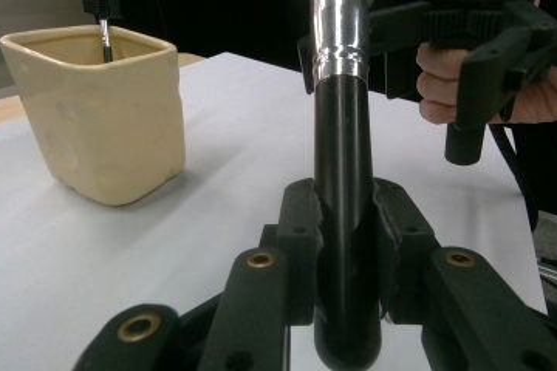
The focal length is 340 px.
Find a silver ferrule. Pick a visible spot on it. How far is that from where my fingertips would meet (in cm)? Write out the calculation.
Where the fingertips would meet: at (338, 208), depth ~ 11.4 cm
Silver ferrule: at (330, 62), depth ~ 8.7 cm
Forward = object depth - fingertip depth = 8.7 - 11.4 = -2.7 cm
Right of the fingertips ~ -0.4 cm
Down from the fingertips ~ -4.0 cm
Straight-line distance = sqrt(forward**2 + right**2 + down**2) = sqrt((-2.7)**2 + (-0.4)**2 + (-4.0)**2) = 4.8 cm
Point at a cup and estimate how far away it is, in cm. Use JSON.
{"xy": [102, 107], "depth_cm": 20.3}
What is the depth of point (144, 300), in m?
0.196
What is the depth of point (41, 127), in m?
0.223
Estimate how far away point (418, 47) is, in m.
0.188
